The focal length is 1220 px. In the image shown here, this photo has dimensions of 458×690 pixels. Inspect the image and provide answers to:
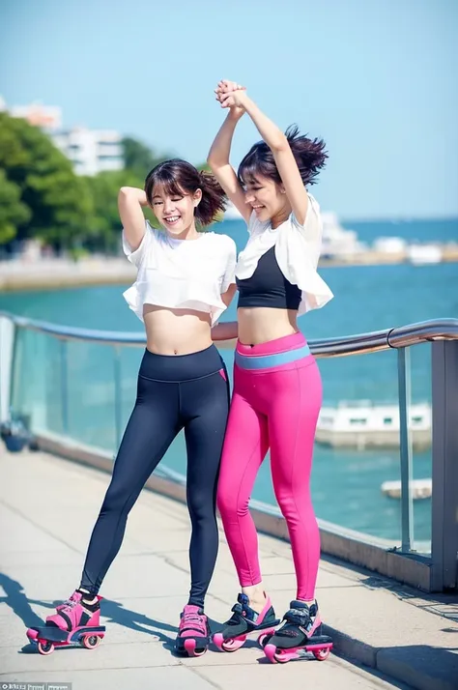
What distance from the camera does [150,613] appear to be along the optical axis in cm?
488

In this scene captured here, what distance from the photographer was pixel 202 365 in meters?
4.34

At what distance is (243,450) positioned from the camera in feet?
14.0

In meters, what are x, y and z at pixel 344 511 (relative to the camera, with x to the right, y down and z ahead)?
(2.06, 2.98, 21.77)

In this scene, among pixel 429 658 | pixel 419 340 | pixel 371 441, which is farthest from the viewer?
pixel 371 441

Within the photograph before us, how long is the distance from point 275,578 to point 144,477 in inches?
44.0

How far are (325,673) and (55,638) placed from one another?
950 millimetres

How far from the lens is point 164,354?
4352 mm

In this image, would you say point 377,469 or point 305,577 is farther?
point 377,469

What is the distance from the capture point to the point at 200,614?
4.32 m

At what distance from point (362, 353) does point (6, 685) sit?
2.14 m

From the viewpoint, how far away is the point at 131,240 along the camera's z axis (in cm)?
440

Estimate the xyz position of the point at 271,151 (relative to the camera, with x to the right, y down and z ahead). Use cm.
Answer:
(14, -65, 411)

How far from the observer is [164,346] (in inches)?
171

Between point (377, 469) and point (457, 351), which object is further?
point (377, 469)

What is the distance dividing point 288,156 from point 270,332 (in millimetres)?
599

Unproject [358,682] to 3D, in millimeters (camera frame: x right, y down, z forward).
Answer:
(427, 1110, 4008)

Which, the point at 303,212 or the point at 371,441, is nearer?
the point at 303,212

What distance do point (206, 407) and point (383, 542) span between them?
1.38 m

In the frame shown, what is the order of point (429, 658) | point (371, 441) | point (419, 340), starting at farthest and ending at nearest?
point (371, 441)
point (419, 340)
point (429, 658)

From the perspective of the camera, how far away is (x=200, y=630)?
430 centimetres

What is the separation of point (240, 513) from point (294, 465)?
27 cm

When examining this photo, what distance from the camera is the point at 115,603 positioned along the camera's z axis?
16.5 feet
